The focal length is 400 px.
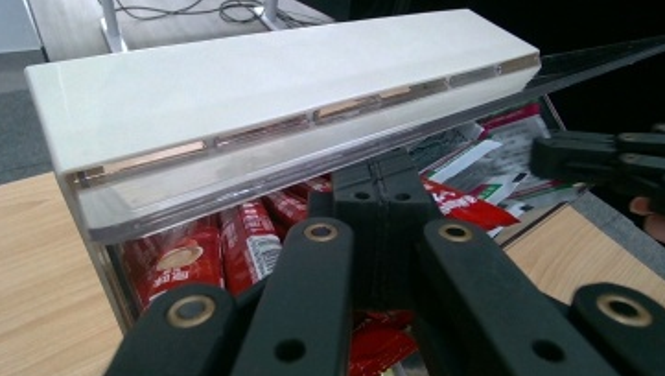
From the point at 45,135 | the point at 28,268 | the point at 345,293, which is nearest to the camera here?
the point at 345,293

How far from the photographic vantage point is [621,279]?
47.7cm

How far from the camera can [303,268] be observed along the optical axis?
6.8 cm

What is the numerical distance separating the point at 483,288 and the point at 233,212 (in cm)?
12.3

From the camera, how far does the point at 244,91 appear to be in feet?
0.543

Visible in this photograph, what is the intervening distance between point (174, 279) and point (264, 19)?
2.189m

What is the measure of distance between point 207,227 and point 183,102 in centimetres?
5.0

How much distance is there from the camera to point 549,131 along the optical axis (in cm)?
24.0

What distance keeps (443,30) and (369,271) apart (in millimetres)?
205

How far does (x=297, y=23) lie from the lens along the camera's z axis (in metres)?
2.085

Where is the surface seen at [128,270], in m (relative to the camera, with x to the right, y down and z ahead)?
(-0.068, 0.027, 0.134)

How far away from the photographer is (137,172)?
13.2cm

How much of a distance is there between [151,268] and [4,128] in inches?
59.23

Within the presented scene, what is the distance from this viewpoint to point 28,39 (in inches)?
57.62

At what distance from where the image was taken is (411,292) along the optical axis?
0.089 m

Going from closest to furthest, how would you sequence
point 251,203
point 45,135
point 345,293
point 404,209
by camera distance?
point 345,293, point 404,209, point 45,135, point 251,203

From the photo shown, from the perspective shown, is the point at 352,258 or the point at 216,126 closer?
the point at 352,258

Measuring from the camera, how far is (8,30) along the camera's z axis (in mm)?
1409

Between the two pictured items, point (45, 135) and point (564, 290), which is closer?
point (45, 135)

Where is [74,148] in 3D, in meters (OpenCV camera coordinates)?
(-0.082, -0.013, 0.127)

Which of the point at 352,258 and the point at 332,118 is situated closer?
the point at 352,258

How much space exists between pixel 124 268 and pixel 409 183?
0.098m

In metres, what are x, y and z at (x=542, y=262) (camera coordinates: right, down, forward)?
(0.249, 0.088, 0.469)
